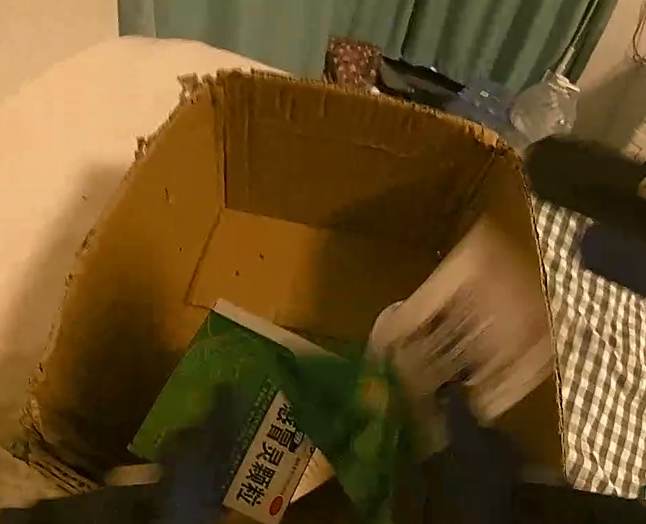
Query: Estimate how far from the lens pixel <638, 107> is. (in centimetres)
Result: 108.2 cm
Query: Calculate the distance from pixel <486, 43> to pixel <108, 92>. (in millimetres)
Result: 1431 mm
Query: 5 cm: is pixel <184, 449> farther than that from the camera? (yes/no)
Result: Yes
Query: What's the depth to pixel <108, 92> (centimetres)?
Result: 49.5 cm
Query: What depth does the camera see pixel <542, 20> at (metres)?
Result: 1.224 m
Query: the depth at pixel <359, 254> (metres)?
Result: 0.358 m
